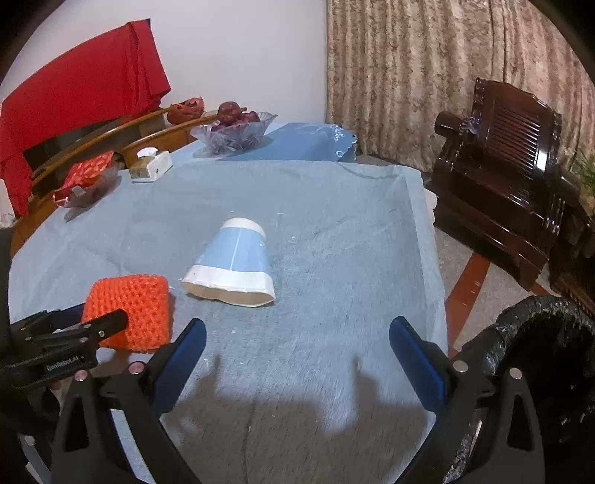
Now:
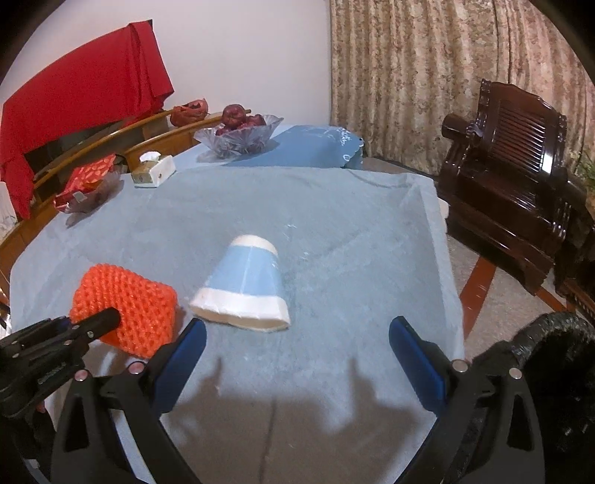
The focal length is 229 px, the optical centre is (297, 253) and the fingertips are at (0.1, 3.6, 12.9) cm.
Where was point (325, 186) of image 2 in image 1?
[314, 178]
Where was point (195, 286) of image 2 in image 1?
[189, 268]
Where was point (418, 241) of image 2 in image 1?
[401, 226]
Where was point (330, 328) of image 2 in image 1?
[314, 305]
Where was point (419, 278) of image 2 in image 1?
[402, 260]
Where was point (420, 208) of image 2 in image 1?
[405, 196]
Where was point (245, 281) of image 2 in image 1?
[234, 259]
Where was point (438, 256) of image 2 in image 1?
[420, 239]
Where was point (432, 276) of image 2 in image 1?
[414, 257]
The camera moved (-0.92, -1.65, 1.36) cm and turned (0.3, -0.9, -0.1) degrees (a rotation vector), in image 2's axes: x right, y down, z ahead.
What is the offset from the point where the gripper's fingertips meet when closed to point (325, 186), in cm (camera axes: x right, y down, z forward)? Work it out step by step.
In image 1: (314, 178)
Lens distortion: small
With the camera's turn undone = (314, 178) rotated by (-0.3, 0.9, 0.1) degrees = (318, 179)
Parallax in x = 318 - 325 = -7 px, too small to triangulate
Depth ≈ 35.1 cm
Right of the camera ≈ 4.4 cm
Down from the camera ≈ -10.7 cm
From the fingertips = (right, down, depth) - fingertips = (4.4, -10.7, 35.1) - (0.1, 3.6, 12.9) = (4.3, -14.3, 22.2) cm
Would closing now pinch that exact spot? no
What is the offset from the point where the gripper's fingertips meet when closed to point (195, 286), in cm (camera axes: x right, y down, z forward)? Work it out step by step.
In image 1: (189, 268)
Lens distortion: too large to triangulate
Depth ≈ 22.6 cm
Right of the camera ≈ -10.9 cm
Down from the camera ≈ 3.5 cm
From the fingertips = (right, down, depth) - fingertips = (-10.9, 3.5, 22.6) - (0.1, 3.6, 12.9) = (-11.0, -0.1, 9.7) cm
Would closing now pinch that exact spot? no
